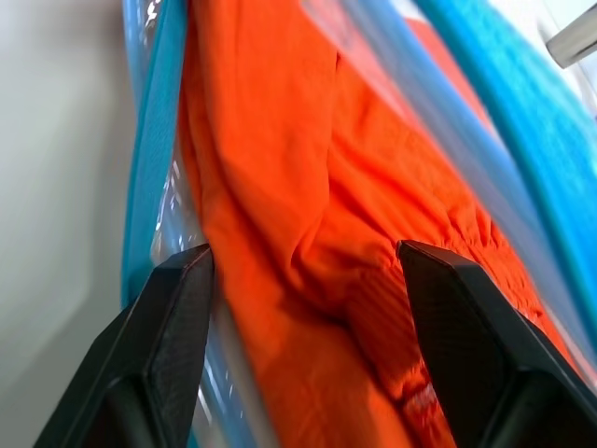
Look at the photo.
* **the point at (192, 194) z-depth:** 10.2 cm
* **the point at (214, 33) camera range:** 10.1 cm
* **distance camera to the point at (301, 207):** 10.1 cm
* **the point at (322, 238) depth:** 10.5 cm
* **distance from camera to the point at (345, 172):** 11.8 cm
